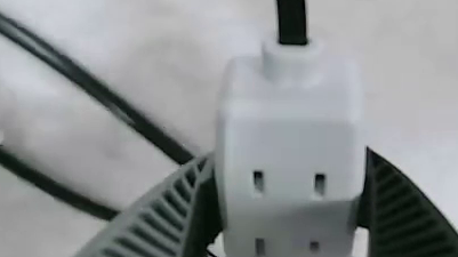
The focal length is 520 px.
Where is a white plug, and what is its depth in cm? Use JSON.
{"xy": [289, 152], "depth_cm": 10.3}
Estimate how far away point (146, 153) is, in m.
0.165
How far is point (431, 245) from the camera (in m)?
0.092
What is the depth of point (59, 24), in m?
0.134
